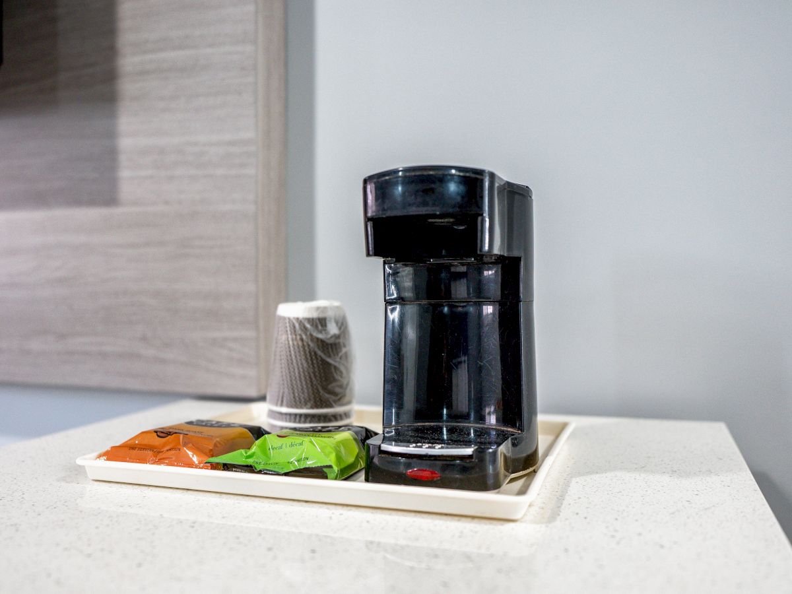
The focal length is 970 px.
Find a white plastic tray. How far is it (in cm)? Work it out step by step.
Location: (346, 490)
Opposite edges: (76, 462), (540, 482)
Apparent span = √((540 − 76)² + (482 − 462)²) = 464 px
True span ≈ 35.2 cm
Depth = focal length × true span ÷ apparent span = 970 × 35.2 ÷ 464 = 73.6 cm
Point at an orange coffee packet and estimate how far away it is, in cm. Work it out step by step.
Location: (185, 443)
Opposite edges: (96, 458), (268, 432)
Apparent span = √((268 − 96)² + (458 − 432)²) = 174 px
True span ≈ 14.2 cm
Depth = focal length × true span ÷ apparent span = 970 × 14.2 ÷ 174 = 79.2 cm
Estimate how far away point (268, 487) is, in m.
0.74
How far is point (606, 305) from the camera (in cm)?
106.3
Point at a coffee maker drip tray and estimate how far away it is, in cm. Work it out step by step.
Location: (443, 439)
Opposite edges: (381, 442), (518, 434)
Apparent span = √((518 − 381)² + (442 − 434)²) = 137 px
True span ≈ 10.9 cm
Depth = focal length × true span ÷ apparent span = 970 × 10.9 ÷ 137 = 77.2 cm
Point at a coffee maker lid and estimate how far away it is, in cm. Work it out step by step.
Location: (428, 190)
Opposite edges: (364, 195), (502, 182)
Apparent span = √((502 − 364)² + (195 − 182)²) = 139 px
True span ≈ 10.5 cm
Depth = focal length × true span ÷ apparent span = 970 × 10.5 ÷ 139 = 73.3 cm
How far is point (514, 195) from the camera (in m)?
0.79
